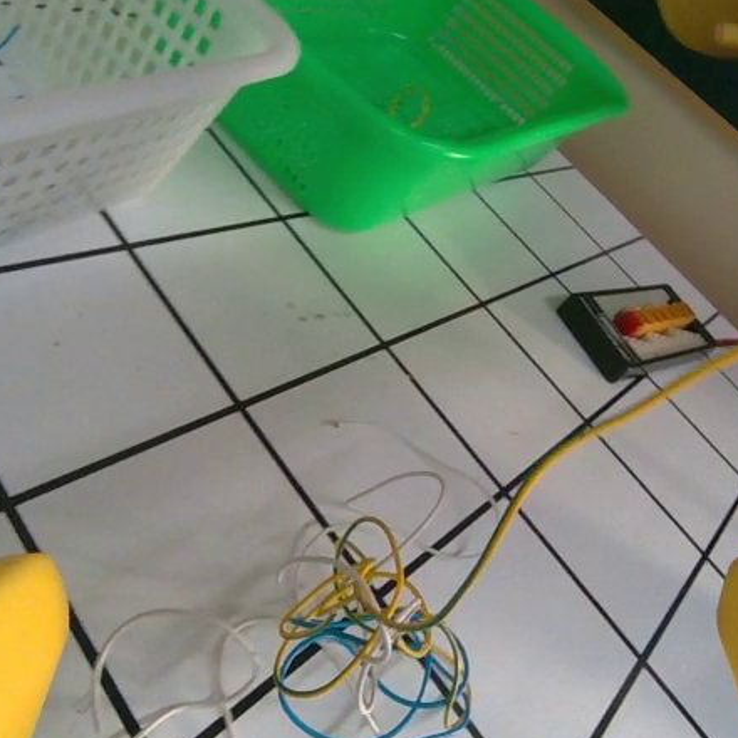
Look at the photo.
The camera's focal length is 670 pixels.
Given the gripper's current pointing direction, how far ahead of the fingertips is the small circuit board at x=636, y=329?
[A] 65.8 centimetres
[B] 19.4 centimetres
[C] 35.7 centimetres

C

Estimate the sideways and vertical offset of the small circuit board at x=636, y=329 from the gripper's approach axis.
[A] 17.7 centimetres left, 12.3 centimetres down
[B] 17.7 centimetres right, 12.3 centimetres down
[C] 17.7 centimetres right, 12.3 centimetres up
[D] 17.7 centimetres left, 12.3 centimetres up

B

